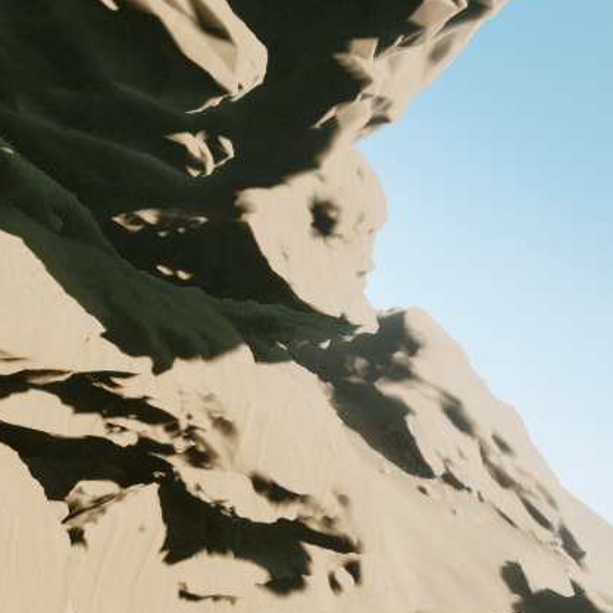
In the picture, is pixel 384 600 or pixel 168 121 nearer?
pixel 168 121

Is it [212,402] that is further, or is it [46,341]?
[212,402]

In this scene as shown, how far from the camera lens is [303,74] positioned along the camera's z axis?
58.3 feet

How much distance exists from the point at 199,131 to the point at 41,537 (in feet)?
46.5

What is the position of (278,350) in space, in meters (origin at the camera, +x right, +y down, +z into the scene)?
(-3.21, 4.44, 49.78)

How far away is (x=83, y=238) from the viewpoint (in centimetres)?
2482

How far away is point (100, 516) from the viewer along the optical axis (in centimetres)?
1628

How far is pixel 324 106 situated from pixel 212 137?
4.83 m

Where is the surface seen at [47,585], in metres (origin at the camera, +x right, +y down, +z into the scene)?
(-7.48, 7.98, 13.29)

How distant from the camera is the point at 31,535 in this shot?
42.0 feet

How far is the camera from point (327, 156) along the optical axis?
2197 cm

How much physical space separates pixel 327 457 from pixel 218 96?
20.0m

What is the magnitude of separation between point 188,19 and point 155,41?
1.15 m

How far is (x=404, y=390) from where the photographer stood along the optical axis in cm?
7486

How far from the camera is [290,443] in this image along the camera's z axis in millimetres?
24649

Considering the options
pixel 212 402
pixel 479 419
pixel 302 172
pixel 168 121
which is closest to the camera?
pixel 168 121

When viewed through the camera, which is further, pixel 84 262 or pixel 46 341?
pixel 84 262

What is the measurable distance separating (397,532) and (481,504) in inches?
1033

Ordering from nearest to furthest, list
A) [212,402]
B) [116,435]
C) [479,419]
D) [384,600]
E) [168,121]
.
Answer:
1. [168,121]
2. [116,435]
3. [212,402]
4. [384,600]
5. [479,419]

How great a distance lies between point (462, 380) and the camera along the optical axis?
82201 mm

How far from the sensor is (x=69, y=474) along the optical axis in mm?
21420

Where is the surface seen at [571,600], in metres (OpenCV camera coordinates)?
(22.97, 25.84, 47.83)

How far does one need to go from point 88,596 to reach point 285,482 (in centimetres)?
943
